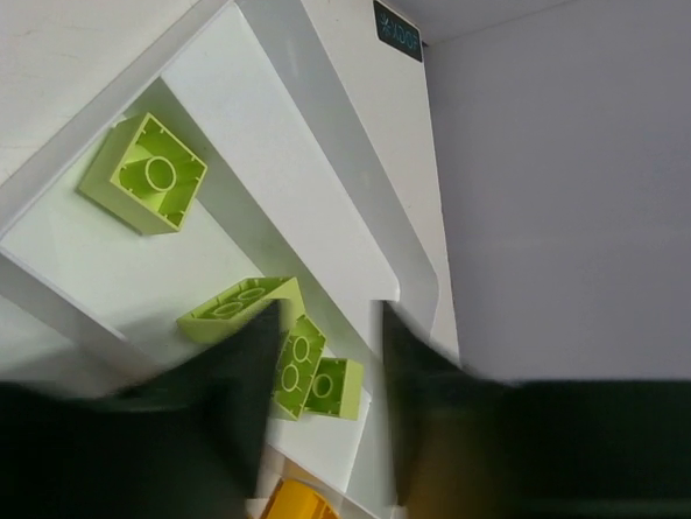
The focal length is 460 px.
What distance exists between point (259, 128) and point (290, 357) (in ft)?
0.402

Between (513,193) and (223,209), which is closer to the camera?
(223,209)

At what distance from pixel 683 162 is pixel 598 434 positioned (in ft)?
1.729

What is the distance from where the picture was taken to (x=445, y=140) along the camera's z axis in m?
0.549

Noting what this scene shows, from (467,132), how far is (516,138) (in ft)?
0.183

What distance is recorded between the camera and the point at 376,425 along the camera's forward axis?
12.90 inches

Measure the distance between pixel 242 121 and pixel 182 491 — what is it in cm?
20.2

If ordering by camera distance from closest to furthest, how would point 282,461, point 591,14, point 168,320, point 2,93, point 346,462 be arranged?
point 2,93
point 168,320
point 282,461
point 346,462
point 591,14

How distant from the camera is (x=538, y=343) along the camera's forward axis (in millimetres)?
537

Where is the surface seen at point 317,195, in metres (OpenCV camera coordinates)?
(-0.018, -0.041, 0.292)

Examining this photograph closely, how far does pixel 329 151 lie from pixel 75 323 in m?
0.193

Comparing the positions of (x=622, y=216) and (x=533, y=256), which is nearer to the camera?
(x=622, y=216)

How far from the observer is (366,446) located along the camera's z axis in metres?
0.317

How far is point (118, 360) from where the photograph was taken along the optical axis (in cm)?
16.7

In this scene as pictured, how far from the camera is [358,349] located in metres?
0.291

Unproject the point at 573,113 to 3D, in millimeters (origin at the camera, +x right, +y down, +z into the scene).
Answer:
(242, -154, 480)

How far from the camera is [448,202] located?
55.9 centimetres

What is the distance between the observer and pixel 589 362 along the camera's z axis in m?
0.514

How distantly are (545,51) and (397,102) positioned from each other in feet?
0.634

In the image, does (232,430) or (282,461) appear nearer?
(232,430)

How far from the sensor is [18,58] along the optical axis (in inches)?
5.89

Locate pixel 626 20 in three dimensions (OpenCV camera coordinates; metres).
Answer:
(0.277, -0.235, 0.444)

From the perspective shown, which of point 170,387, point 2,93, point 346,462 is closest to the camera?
point 170,387
